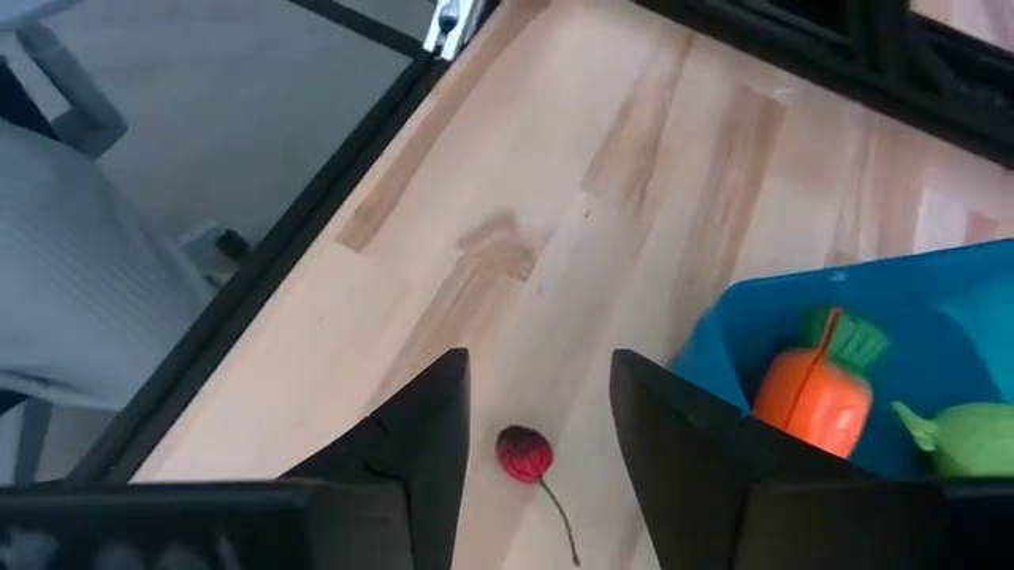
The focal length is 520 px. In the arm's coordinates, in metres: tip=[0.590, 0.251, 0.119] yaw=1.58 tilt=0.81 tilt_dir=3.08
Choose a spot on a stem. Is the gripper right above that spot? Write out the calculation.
Stem: pixel (552, 494)
Where the gripper would land: (510, 443)
Gap right in the image ≈ 0.019 m
Gap up in the image ≈ -0.017 m
Image right, in the arm's axes = (cos(yaw), sin(yaw)) = (cos(1.58), sin(1.58)) = (-0.009, 1.000)
Image up, in the arm's axes = (-sin(yaw), cos(yaw)) = (-1.000, -0.009)
Move = gap right · image right + gap up · image up = 0.019 · (-0.009, 1.000) + (-0.017) · (-1.000, -0.009) = (0.017, 0.019) m
New position = tip + move = (0.590, 0.251) + (0.017, 0.019) = (0.607, 0.270) m
Distance to move = √(0.017² + 0.019²) = 0.025 m
Lined up (within 0.02 m)? 0.025 ≥ 0.02, so no
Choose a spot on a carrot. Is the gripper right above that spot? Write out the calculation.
Carrot: pixel (813, 388)
Where the gripper would land: (510, 443)
Gap right in the image ≈ 0.113 m
Gap up in the image ≈ 0.018 m
Image right, in the arm's axes = (cos(yaw), sin(yaw)) = (cos(1.58), sin(1.58)) = (-0.009, 1.000)
Image up, in the arm's axes = (-sin(yaw), cos(yaw)) = (-1.000, -0.009)
Move = gap right · image right + gap up · image up = 0.113 · (-0.009, 1.000) + 0.018 · (-1.000, -0.009) = (-0.019, 0.113) m
New position = tip + move = (0.590, 0.251) + (-0.019, 0.113) = (0.571, 0.364) m
Distance to move = √((-0.019)² + 0.113²) = 0.115 m
Lined up (within 0.02 m)? 0.115 ≥ 0.02, so no
